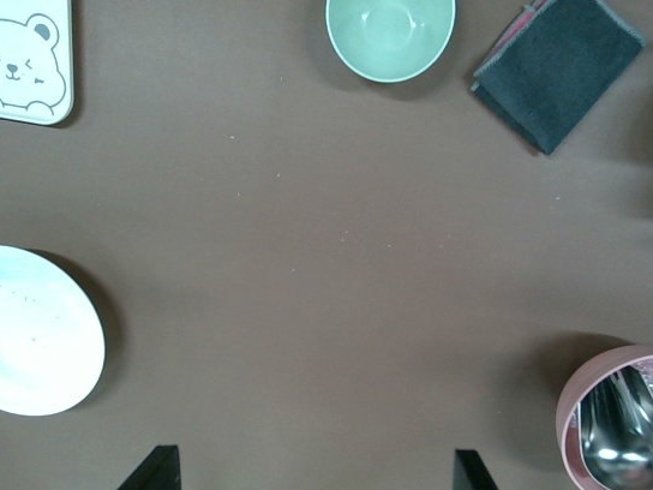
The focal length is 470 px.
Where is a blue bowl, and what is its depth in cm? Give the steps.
Location: (389, 41)
Edges: (331, 41), (448, 41)
Span in the image = 448 − 331 = 117 px
Real span ≈ 11.4 cm
Depth = focal length × real span ÷ span in the image = 470 × 11.4 ÷ 117 = 45.8 cm
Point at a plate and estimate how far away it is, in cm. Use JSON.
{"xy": [34, 342], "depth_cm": 60.1}
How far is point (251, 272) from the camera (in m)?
0.565
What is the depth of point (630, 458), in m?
0.530
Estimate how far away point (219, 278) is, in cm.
56.9
